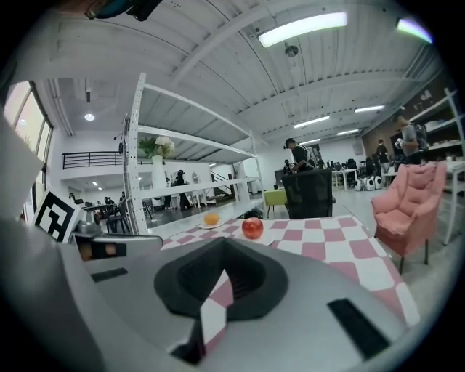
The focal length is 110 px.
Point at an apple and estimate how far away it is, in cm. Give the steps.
Position in the image: (251, 227)
Endpoints: (242, 228), (263, 228)
Span in the image = 263 - 242 = 21 px
Actual span ≈ 7.5 cm
Depth = focal length × actual span / span in the image = 110 × 7.5 / 21 = 39.3 cm
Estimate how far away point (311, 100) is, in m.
2.17
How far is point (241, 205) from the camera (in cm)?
171.6
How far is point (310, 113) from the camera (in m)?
2.83
